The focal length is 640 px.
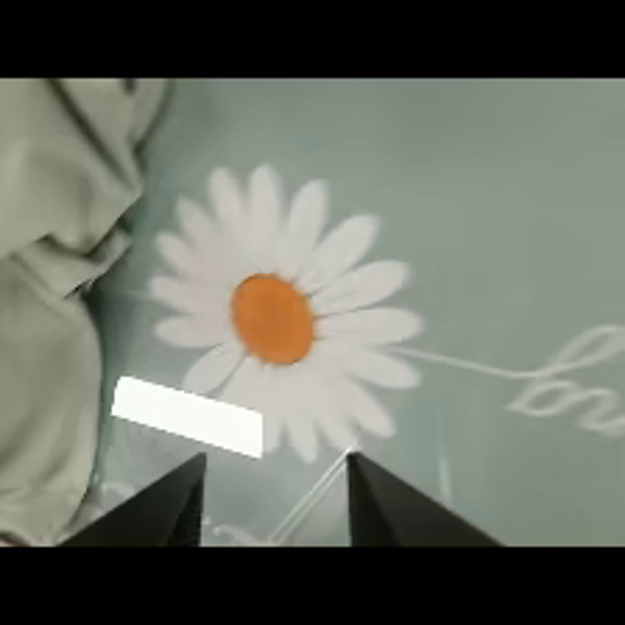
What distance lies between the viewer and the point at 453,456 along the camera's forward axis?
0.816 feet

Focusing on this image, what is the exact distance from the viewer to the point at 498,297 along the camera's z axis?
221 mm

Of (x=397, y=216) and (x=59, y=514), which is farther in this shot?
(x=59, y=514)

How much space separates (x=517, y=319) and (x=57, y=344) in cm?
20.3

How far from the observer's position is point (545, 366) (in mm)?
221

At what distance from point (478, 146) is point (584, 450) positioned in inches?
4.35

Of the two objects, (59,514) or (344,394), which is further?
(59,514)

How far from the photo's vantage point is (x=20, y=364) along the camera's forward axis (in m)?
0.306

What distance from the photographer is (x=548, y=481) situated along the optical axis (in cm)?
23.3

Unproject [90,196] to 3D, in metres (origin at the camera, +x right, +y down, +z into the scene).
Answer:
(-0.075, -0.063, 0.267)

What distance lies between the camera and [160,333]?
303 mm

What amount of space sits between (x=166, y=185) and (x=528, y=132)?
0.477 feet

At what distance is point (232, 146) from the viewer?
0.253 meters

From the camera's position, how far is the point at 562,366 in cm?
21.8

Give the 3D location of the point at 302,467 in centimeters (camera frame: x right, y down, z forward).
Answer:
(1.4, 5.4, 28.7)

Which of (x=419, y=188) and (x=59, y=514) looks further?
(x=59, y=514)

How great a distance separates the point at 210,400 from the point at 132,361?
4.7cm

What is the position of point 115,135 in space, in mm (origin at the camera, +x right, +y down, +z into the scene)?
(-63, -86, 259)

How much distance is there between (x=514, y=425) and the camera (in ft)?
0.763

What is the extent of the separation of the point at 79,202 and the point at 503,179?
16.4cm

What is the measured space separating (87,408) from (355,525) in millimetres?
186
